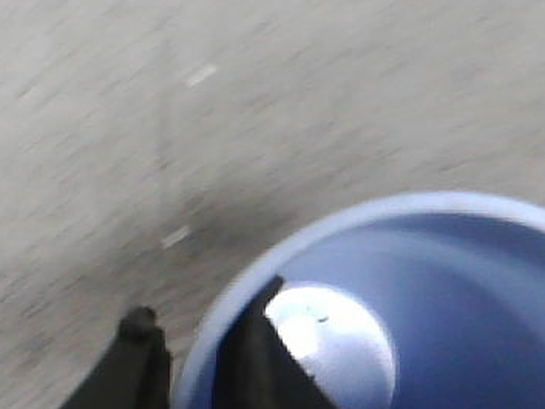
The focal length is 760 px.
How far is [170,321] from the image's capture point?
26.1 cm

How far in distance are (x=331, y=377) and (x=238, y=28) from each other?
0.485 feet

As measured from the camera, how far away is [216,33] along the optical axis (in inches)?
11.27

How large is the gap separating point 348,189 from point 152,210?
0.07 meters

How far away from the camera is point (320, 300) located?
195mm

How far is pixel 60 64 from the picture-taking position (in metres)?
0.28

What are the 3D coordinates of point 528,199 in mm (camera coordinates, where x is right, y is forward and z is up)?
(90, 279, 2)

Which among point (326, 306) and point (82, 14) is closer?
point (326, 306)

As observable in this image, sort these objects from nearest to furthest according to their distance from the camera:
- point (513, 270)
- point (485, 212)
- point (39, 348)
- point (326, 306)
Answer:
point (485, 212), point (513, 270), point (326, 306), point (39, 348)

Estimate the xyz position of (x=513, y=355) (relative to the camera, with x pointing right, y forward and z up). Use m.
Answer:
(0.045, 0.150, -0.029)

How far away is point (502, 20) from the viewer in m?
0.29

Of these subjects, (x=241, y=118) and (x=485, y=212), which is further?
(x=241, y=118)

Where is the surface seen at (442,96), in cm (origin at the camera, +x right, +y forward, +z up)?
(6.2, 28.6, 4.0)

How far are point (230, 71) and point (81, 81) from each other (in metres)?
0.06

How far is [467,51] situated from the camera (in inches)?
11.45

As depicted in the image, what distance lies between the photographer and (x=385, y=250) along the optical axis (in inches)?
6.42

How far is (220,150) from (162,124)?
2.3 centimetres

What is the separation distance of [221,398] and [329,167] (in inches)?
6.94

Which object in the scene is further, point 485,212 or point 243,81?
point 243,81

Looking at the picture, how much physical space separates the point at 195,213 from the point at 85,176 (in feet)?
0.14

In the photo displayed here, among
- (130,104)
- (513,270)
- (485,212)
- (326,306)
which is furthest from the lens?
(130,104)

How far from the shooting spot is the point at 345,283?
18.8 cm

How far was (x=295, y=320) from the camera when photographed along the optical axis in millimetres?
195
